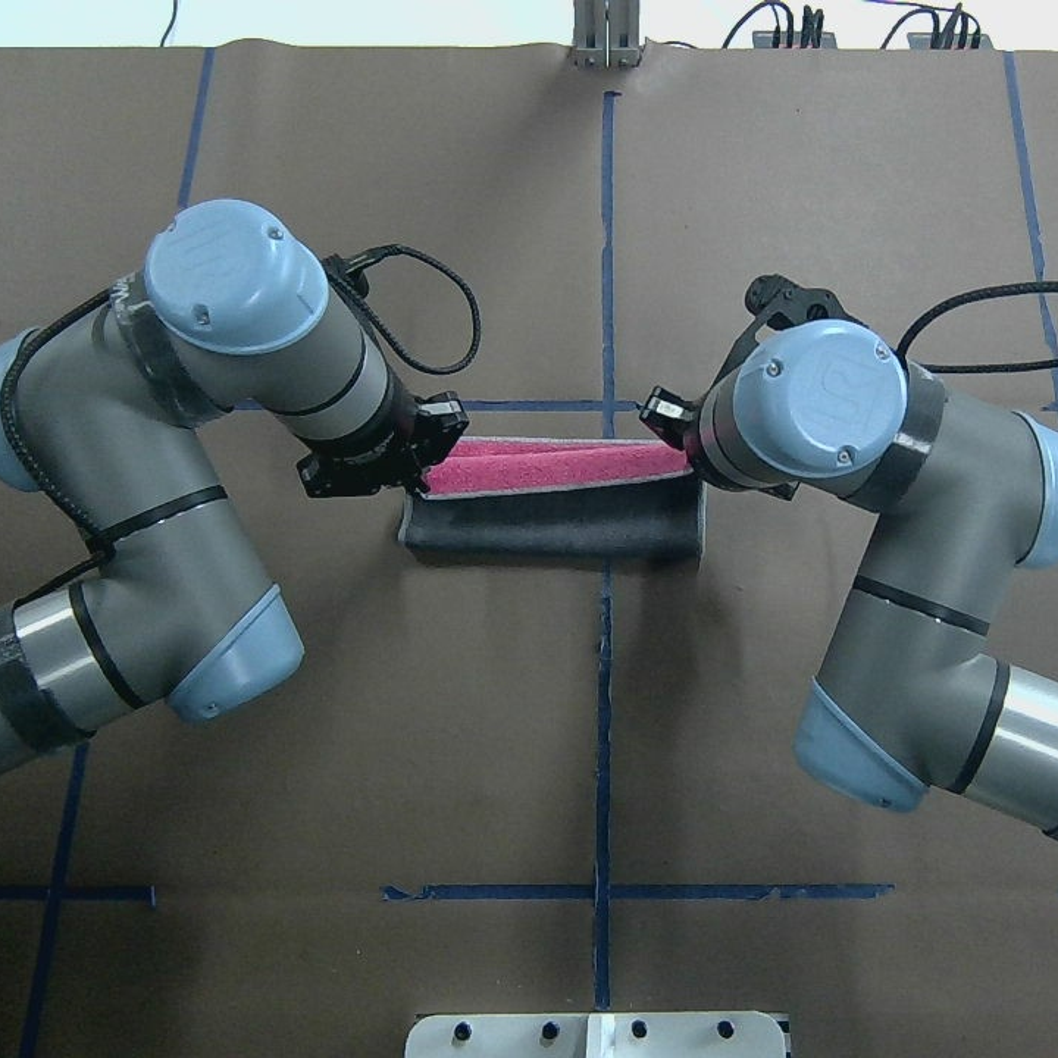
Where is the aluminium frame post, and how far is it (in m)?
(606, 33), 0.991 m
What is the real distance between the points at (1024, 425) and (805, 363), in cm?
13.3
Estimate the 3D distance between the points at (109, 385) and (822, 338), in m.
0.353
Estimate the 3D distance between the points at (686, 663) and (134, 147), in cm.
72.4
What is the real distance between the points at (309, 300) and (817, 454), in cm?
26.7
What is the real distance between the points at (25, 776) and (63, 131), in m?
0.616
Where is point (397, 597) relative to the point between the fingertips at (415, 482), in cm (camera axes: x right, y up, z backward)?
-1.7, -9.2, -1.5
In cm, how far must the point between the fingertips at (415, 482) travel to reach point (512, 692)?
18.4
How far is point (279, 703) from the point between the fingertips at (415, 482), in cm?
20.1
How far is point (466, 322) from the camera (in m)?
0.928
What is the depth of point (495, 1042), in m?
0.707
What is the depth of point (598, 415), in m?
0.896
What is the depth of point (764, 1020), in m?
0.715
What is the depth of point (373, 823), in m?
0.772
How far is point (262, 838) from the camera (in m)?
0.766
